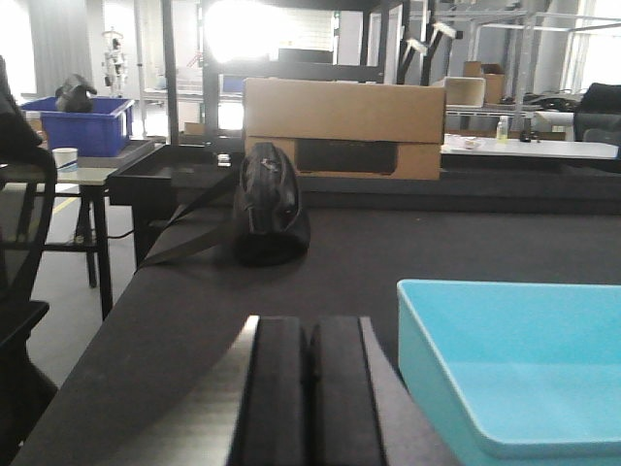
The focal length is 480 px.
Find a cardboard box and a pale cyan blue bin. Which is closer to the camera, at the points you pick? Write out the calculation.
Cardboard box: pixel (350, 116), depth: about 105.9 cm
Pale cyan blue bin: pixel (509, 366), depth: about 52.5 cm
Comparison: 52.5 < 105.9
Closer: pale cyan blue bin
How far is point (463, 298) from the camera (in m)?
0.52
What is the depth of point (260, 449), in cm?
7.5
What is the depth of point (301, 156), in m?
1.07
